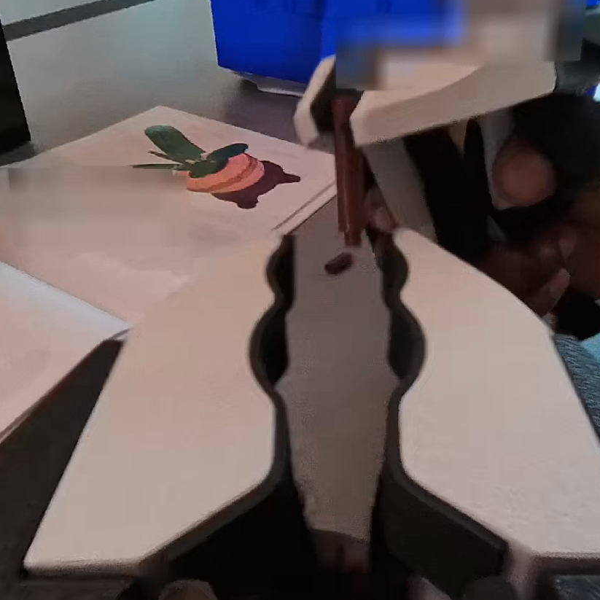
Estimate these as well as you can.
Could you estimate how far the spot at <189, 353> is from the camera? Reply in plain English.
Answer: The range from the camera to the spot at <189, 353> is 0.094 meters.
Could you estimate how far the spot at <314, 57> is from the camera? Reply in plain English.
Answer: The range from the camera to the spot at <314, 57> is 0.435 meters.
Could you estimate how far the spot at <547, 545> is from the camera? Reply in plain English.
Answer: The range from the camera to the spot at <547, 545> is 0.063 meters.
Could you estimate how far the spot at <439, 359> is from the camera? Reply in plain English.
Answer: The range from the camera to the spot at <439, 359> is 0.089 meters.
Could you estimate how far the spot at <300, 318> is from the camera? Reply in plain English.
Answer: The range from the camera to the spot at <300, 318> is 0.260 meters.
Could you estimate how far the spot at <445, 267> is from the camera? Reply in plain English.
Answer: The range from the camera to the spot at <445, 267> is 0.106 meters.
